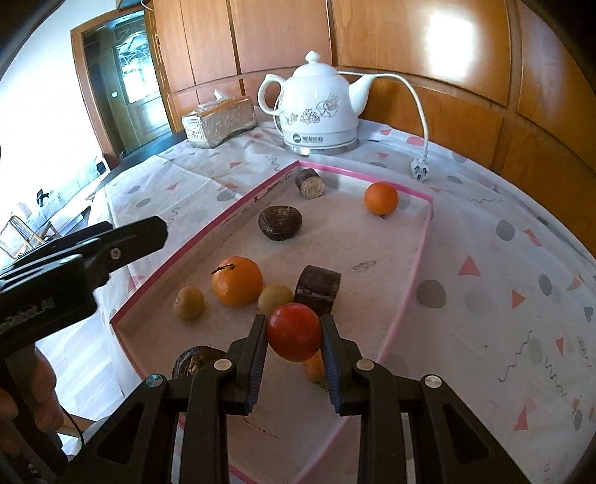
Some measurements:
- To correct an aim that landed on the dark round fruit near <278, 222> when the round red-orange fruit near <381, 198> was the target, which way in the image should it move, left or right?
- right
- If a depth cutoff kept only the closer of the dark round fruit near <278, 222> and the red tomato near <294, 337>, would the dark round fruit near <278, 222> be cut out?
- yes
- If the dark round fruit near <278, 222> and the round red-orange fruit near <381, 198> traded places in a tray, with the round red-orange fruit near <381, 198> moving to where the dark round fruit near <278, 222> is, which way in the image would the round red-orange fruit near <381, 198> move, left or right?
- left
- If pixel size alone were used to judge real size, would that method overestimate or underestimate the white kettle near <319, 108> relative to the red tomato near <294, 337>?
- underestimate
